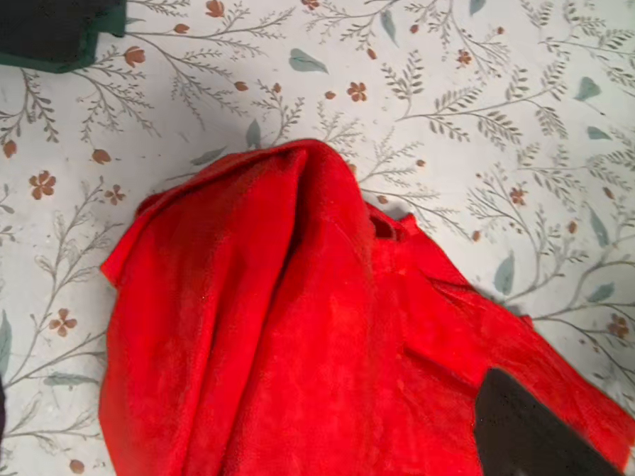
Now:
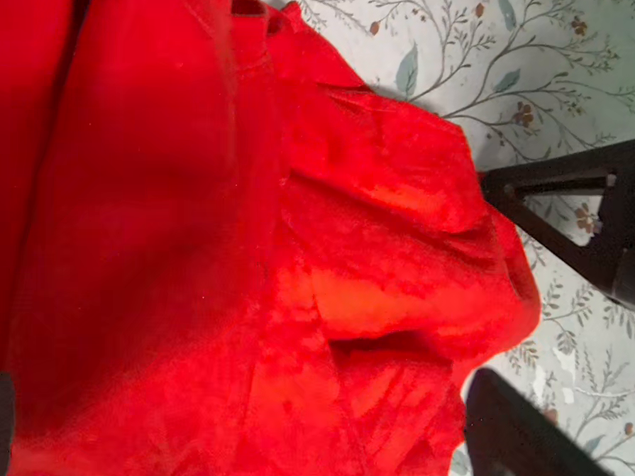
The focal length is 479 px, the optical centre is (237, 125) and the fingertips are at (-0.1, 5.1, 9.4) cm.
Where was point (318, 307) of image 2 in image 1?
[423, 465]
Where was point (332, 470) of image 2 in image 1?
out of view
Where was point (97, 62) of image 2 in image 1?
[303, 279]
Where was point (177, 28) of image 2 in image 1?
[347, 261]
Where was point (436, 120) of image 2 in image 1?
[528, 323]
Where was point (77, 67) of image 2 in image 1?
[289, 278]
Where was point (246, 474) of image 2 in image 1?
out of view
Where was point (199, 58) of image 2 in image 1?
[356, 277]
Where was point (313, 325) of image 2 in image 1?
out of view
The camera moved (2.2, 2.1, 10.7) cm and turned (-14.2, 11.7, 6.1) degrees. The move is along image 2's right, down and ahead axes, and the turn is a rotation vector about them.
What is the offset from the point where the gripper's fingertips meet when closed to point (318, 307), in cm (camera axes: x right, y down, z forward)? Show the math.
Same point in image 1: (423, 465)
Lens distortion: small, but non-square pixels can throw off triangulation
Depth ≈ 20.2 cm
Right of the camera ≈ 3.4 cm
Down from the camera ≈ 7.2 cm
Offset = (right, down, depth) − fingertips = (3.4, 7.2, 20.2) − (-0.1, 5.1, 9.4) = (3.5, 2.1, 10.8) cm
Would closing now pinch that exact spot? no
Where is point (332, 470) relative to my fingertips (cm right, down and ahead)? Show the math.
Same point in image 1: out of view, so can't triangulate
Depth ≈ 19.4 cm
Right of the camera ≈ 3.8 cm
Down from the camera ≈ 13.1 cm
Offset = (right, down, depth) − fingertips = (3.8, 13.1, 19.4) − (-0.1, 5.1, 9.4) = (3.9, 8.0, 10.0) cm
Would closing now pinch that exact spot? no
